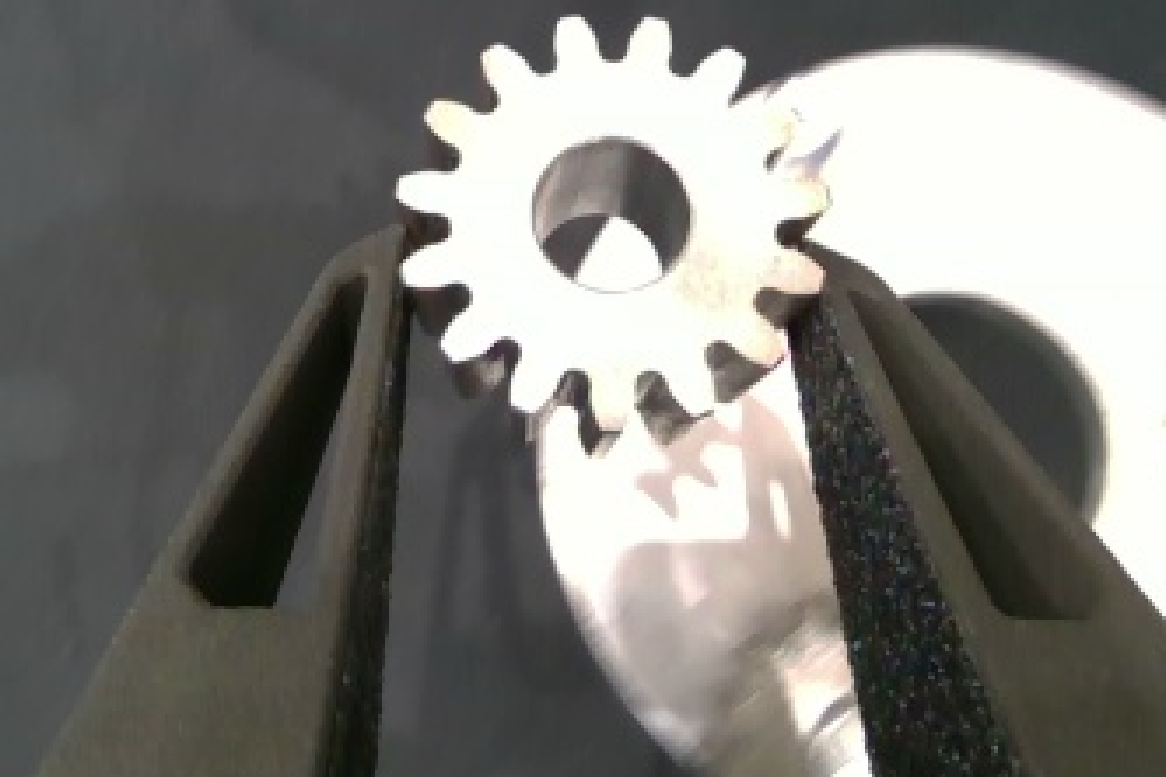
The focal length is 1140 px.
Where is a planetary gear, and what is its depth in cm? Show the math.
Position in the image: (618, 145)
Edge pixels: (435, 136), (789, 313)
Size in the image = √((789 - 435)² + (313 - 136)²) = 396 px
True size ≈ 3.8 cm
Distance from the camera = focal length · true size / size in the image = 1140 · 3.8 / 396 = 10.9 cm
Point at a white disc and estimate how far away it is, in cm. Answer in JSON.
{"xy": [1038, 197], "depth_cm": 19.5}
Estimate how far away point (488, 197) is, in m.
0.107
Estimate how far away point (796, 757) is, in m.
0.150
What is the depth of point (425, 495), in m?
0.196
